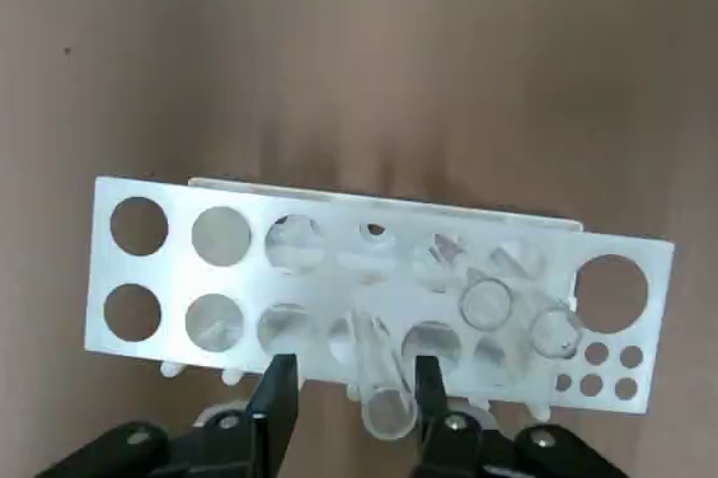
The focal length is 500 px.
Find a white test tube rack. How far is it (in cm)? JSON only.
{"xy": [381, 291], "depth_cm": 18.6}
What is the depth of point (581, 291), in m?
0.29
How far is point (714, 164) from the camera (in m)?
0.28
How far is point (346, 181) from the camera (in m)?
0.28
